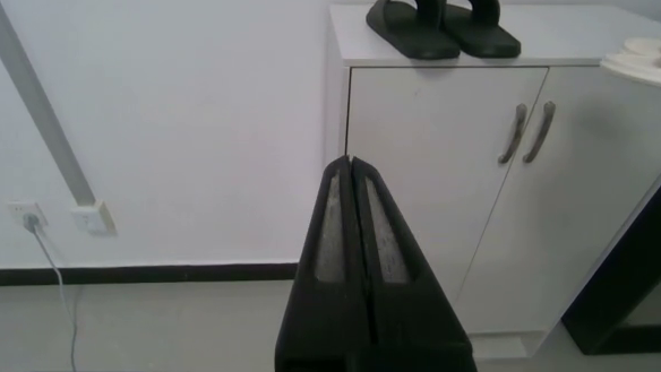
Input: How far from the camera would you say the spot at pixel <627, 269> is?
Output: That's 25.5 inches.
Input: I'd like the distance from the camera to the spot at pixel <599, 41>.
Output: Roughly 17.0 inches.
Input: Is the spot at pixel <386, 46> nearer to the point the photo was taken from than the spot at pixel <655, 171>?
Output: Yes.
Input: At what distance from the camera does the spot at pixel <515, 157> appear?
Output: Approximately 17.5 inches.
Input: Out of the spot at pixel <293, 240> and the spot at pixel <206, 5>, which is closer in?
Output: The spot at pixel <206, 5> is nearer.
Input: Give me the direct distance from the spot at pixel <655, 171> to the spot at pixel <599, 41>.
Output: roughly 7.4 inches
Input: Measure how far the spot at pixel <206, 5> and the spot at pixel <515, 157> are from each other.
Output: Best guess: 18.4 inches.
